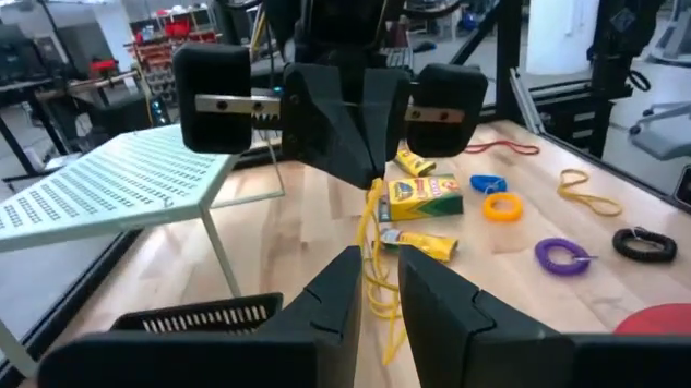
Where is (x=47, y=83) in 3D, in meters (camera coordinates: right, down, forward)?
(-3.057, -1.136, 3.627)

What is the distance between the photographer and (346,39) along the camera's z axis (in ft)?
0.707

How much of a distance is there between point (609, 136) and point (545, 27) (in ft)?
13.211

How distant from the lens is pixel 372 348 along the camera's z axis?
0.306 m

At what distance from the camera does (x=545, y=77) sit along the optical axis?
4.241m

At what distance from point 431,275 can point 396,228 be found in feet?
1.271

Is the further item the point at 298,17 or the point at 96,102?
the point at 96,102

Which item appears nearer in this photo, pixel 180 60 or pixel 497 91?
pixel 180 60

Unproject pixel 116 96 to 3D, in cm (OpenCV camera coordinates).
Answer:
(-300.6, -128.1, 463.2)

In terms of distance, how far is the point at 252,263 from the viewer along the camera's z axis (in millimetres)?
455

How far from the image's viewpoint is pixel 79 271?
1.540 feet

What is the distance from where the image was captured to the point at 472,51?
701 millimetres

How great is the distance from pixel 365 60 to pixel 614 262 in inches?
12.75

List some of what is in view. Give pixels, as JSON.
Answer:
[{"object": "dangling strand", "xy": [376, 253]}]

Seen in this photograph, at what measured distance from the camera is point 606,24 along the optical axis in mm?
716

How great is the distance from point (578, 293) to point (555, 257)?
0.171ft

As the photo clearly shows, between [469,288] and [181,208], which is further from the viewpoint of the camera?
[181,208]

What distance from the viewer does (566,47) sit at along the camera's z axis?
12.881ft
